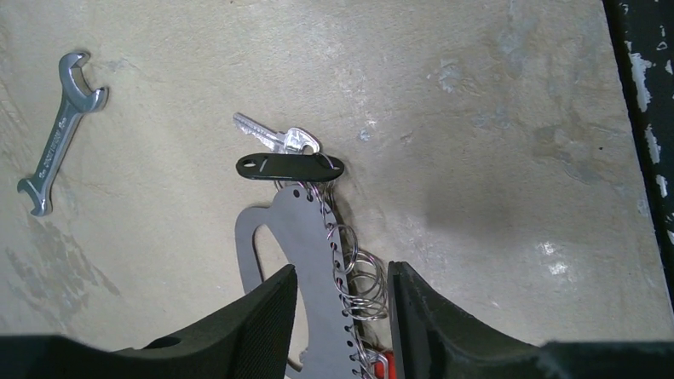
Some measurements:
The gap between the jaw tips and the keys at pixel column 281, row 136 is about three inches.
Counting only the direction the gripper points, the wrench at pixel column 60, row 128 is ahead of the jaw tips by five inches.
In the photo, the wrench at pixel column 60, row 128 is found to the left of the gripper.
